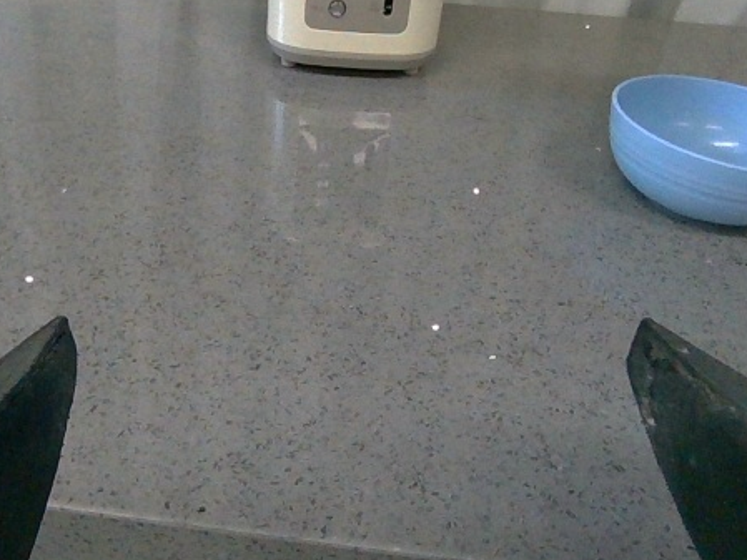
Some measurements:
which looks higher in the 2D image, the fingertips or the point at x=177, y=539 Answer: The fingertips
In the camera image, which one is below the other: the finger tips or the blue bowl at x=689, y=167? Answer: The finger tips
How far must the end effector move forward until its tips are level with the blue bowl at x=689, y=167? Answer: 24.2cm
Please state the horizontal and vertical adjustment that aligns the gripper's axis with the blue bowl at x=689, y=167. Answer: Right by 21.2cm, down by 9.3cm
